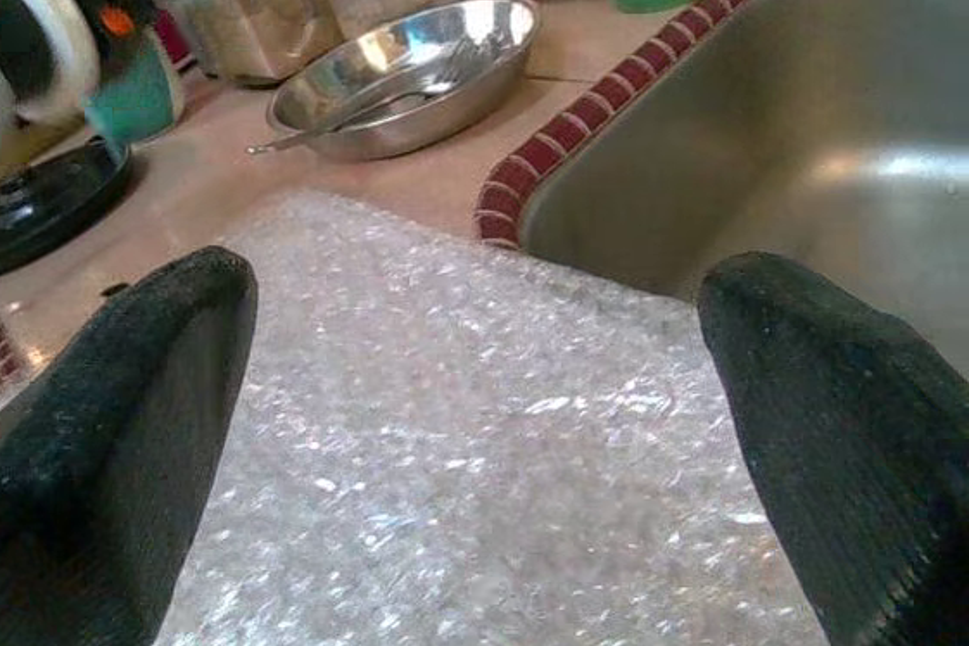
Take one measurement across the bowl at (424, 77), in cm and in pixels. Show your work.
Real size ≈ 14.3 cm
Edges: (283, 134), (534, 33)
Size in pixels = √((534 − 283)² + (134 − 33)²) = 271 px
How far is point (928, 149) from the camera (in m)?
0.41
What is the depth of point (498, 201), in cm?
29.2
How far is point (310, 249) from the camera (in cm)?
27.5
